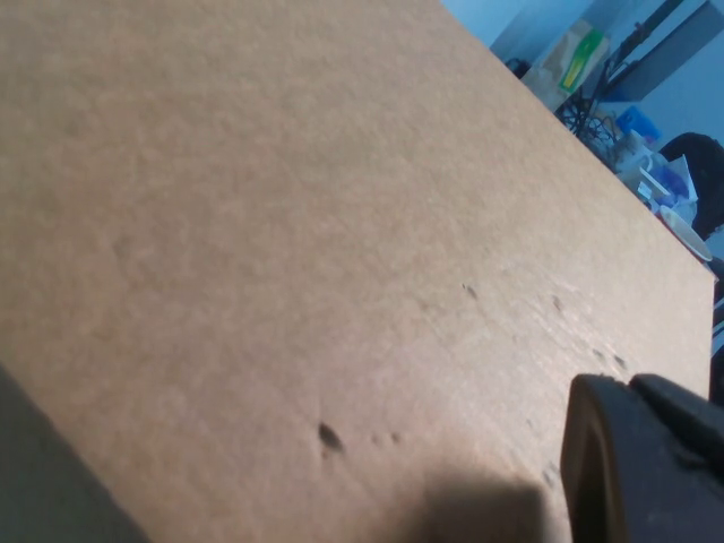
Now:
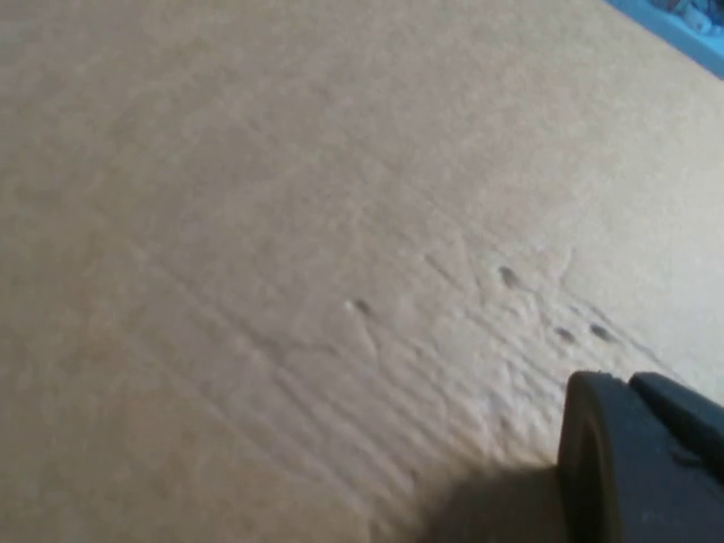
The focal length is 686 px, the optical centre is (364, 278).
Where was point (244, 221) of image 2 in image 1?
[382, 202]
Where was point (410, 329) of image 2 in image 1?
[504, 318]
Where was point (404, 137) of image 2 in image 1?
[473, 179]
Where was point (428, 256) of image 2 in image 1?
[505, 269]
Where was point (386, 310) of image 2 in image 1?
[487, 299]
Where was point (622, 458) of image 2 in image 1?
on the gripper
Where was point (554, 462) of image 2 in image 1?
on the gripper
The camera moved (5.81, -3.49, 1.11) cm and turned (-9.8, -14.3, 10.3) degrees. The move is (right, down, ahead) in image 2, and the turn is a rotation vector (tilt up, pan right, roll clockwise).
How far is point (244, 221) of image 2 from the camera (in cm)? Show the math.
In image 1: (382, 202)
Lens distortion: small
Corrected for the turn = (382, 202) rotated by (9.8, 14.3, -10.3) degrees = (535, 56)
Disparity in x = 535 - 244 = 291 px
Pixels from centre = 535 - 364 = 171 px
Depth = (focal length × move right - pixels from centre × move ahead) / disparity = (686 × 5.81 - 171 × 1.11) / 291 = (3985.66 - 189.81) / 291 = 3795.85 / 291 = 13.0 cm
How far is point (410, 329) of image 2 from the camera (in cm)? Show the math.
In image 1: (504, 318)
Lens distortion: small
Corrected for the turn = (504, 318) rotated by (9.8, 14.3, -10.3) degrees = (692, 154)
Disparity in x = 692 - 410 = 282 px
Pixels from centre = 692 - 364 = 328 px
Depth = (focal length × move right - pixels from centre × move ahead) / disparity = (686 × 5.81 - 328 × 1.11) / 282 = (3985.66 - 364.08) / 282 = 3621.58 / 282 = 12.8 cm
